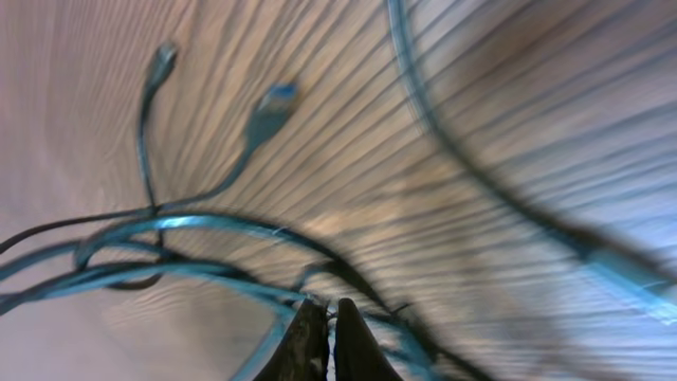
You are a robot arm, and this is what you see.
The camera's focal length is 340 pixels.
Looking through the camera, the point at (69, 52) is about 252 mm away.
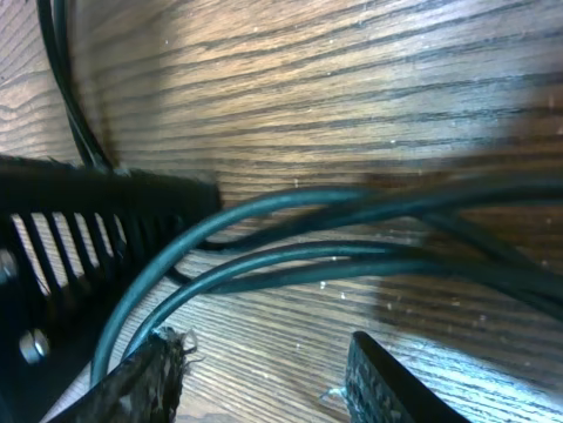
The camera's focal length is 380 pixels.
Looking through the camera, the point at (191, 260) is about 140 mm away.
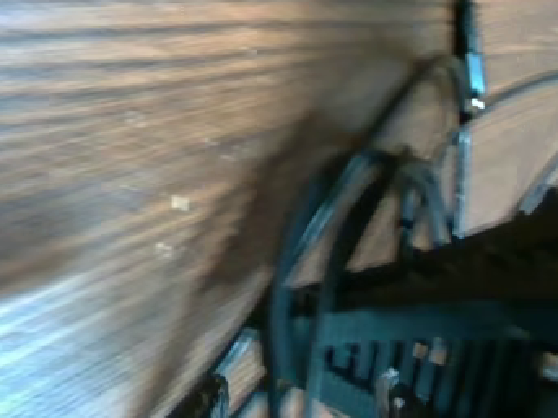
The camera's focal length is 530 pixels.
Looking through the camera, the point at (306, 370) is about 123 mm away.
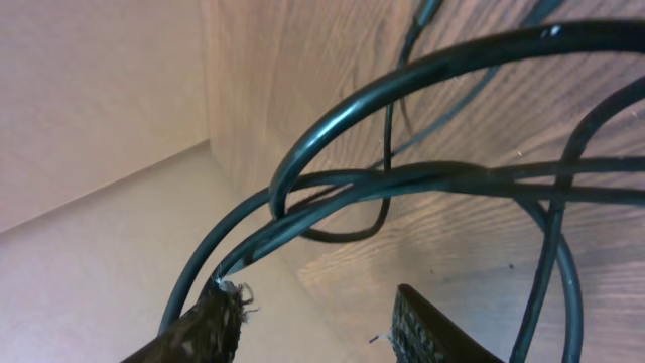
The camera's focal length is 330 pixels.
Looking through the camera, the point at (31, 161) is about 493 mm away.
